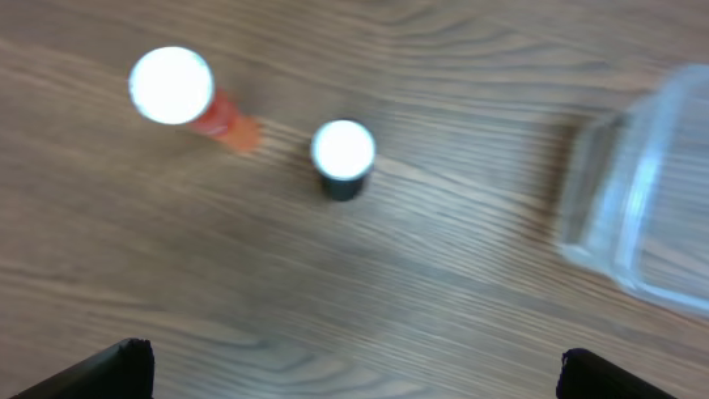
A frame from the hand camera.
Input: Say the depth of the spot at pixel (403, 340). I need it in centimeters. Digits only.
Output: 32.6
Input: Say the depth of the spot at pixel (233, 118). I need it in centimeters. Digits only.
Output: 24.7
Input: Say the depth of the spot at pixel (489, 38). I need it in centimeters. Digits only.
Output: 33.1
Input: Say the depth of the spot at pixel (315, 213). I need it in centimeters. Digits only.
Output: 32.7
Input: Say the depth of the spot at pixel (305, 301). I need it in centimeters. Digits only.
Output: 32.5
Input: Say the depth of the spot at pixel (351, 100). I need it in centimeters. Digits only.
Output: 32.9
